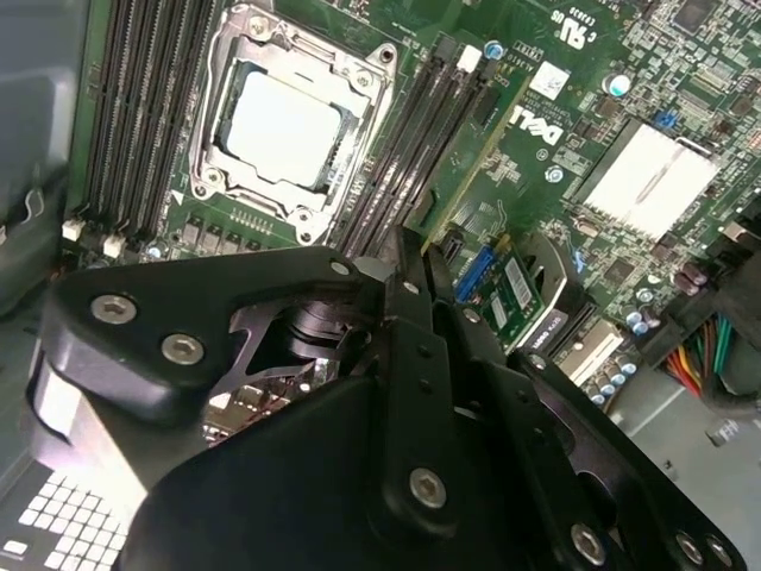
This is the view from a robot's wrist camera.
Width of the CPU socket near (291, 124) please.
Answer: 3.0 in.
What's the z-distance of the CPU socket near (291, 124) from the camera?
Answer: 8.1 in.
